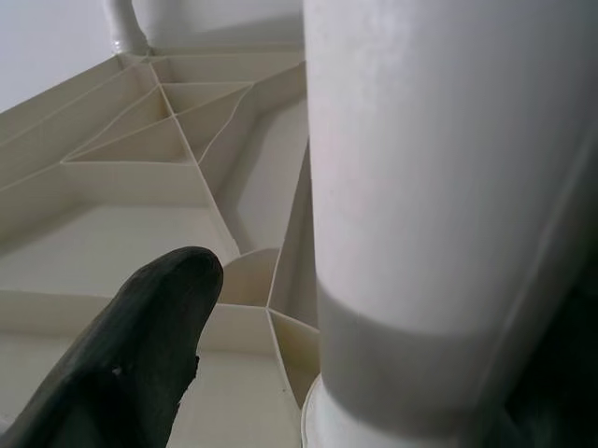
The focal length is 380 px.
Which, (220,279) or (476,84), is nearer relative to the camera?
(476,84)

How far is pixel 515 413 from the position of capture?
6.5cm

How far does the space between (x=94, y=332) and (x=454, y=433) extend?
0.223ft

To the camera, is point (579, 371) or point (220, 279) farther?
point (220, 279)

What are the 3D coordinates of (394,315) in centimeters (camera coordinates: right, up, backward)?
(1.6, -1.6, -6.2)

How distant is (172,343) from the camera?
70mm

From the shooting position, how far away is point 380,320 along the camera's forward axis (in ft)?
0.21

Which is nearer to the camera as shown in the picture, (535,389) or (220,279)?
(535,389)

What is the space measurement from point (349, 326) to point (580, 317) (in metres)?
0.04

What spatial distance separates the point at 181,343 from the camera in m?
0.07

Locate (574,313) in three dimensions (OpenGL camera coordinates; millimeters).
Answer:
(45, -16, -61)

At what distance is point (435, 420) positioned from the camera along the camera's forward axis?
7.0 centimetres

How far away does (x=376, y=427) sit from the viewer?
0.08 m

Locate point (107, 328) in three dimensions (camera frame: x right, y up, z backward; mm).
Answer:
(-31, -18, -62)

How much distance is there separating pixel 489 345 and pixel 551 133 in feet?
0.11

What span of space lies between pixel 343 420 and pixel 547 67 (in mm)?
78

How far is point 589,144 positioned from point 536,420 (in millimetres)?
46

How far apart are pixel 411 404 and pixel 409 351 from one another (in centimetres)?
1.4

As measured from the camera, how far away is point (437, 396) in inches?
2.58

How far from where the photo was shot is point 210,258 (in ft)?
0.30

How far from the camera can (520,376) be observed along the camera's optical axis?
0.06 metres
